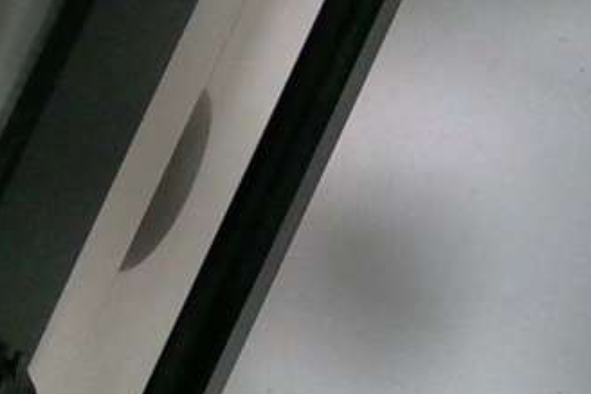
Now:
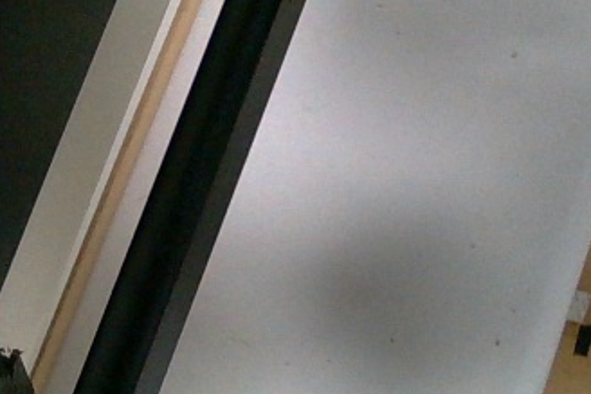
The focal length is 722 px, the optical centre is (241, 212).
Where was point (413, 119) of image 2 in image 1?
out of view
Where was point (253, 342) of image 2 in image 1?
[410, 384]
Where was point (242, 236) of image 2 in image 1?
[404, 273]
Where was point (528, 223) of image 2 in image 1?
out of view
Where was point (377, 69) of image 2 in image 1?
[557, 108]
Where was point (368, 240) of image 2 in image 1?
[538, 288]
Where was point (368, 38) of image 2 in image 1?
[548, 75]
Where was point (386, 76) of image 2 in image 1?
[566, 117]
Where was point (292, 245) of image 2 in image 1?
[457, 287]
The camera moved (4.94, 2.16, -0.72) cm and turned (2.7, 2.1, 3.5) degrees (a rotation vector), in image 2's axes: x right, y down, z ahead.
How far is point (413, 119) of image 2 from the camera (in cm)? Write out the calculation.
Match in image 1: out of view, so can't triangulate
Depth ≈ 25.8 cm
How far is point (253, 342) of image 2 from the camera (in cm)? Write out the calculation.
Match in image 1: (410, 384)
Lens distortion: small
Corrected for the turn = (410, 384) rotated by (-2.7, -2.1, -3.5) degrees = (395, 409)
Disparity in x = 395 − 253 = 142 px
Pixels from centre = 395 − 241 = 154 px
Depth = (focal length × move right − pixels from centre × move ahead) ÷ disparity = (722 × 4.94 − 154 × (-0.72)) ÷ 142 = (3566.68 − (-110.88)) ÷ 142 = 3677.56 ÷ 142 = 25.9 cm
